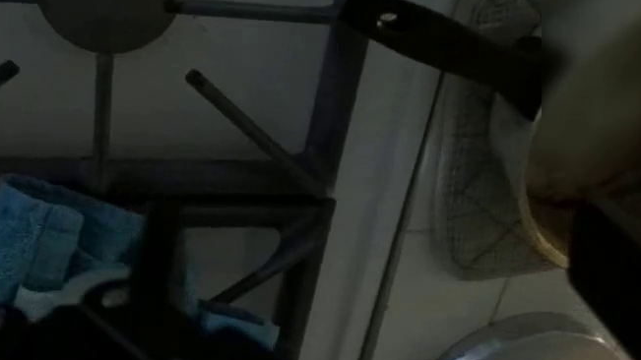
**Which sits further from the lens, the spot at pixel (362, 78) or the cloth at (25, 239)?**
spot at pixel (362, 78)

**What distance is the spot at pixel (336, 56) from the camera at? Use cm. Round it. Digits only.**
37

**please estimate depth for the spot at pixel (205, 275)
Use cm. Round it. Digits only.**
42

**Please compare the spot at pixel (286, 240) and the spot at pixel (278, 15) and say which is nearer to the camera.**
spot at pixel (278, 15)

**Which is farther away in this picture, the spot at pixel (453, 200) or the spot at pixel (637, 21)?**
spot at pixel (453, 200)

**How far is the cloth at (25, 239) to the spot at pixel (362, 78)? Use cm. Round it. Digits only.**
19

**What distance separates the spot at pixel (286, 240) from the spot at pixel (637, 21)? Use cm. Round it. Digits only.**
21

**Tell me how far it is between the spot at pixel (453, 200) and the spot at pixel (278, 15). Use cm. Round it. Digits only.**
16

